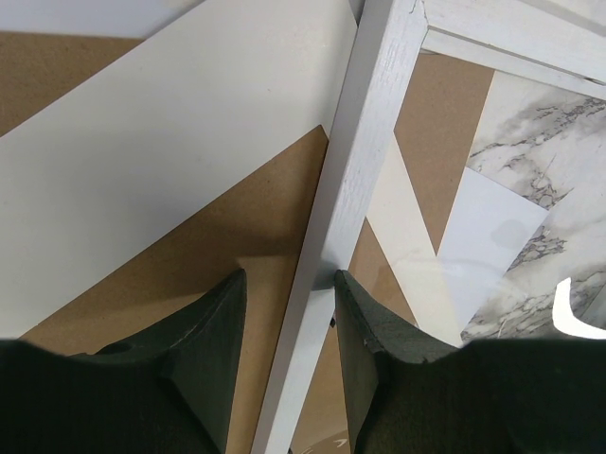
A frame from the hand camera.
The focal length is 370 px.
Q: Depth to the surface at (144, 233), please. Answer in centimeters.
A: 12.4 centimetres
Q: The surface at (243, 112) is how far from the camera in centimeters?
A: 11.7 centimetres
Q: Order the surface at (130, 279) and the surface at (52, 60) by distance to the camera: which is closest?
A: the surface at (52, 60)
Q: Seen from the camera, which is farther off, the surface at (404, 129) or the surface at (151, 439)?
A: the surface at (404, 129)
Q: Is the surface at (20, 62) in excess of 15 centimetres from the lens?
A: no
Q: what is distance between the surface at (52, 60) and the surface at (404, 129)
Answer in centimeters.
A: 11.6 centimetres
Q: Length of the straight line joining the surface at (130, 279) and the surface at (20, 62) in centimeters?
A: 7.1 centimetres
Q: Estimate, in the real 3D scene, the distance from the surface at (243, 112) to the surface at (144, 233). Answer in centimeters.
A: 5.2 centimetres
